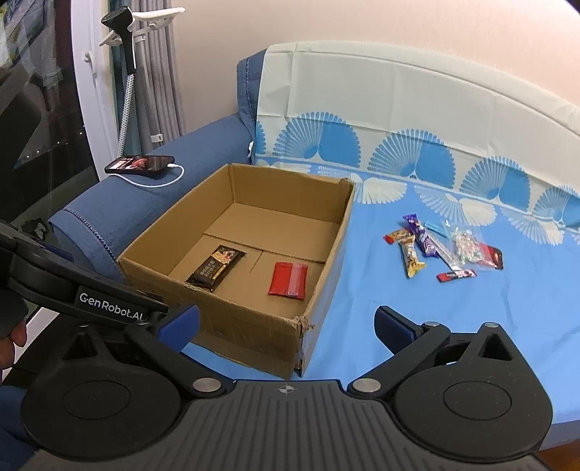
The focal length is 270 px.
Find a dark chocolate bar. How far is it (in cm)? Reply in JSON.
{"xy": [210, 274], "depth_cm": 42.9}
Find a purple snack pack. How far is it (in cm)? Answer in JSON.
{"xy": [427, 247], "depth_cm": 52.3}
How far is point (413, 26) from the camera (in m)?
0.596
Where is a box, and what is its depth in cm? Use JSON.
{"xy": [274, 215], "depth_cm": 60.0}
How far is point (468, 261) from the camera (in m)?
0.500
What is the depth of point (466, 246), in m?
0.529
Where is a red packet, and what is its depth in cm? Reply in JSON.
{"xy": [289, 280], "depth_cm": 43.6}
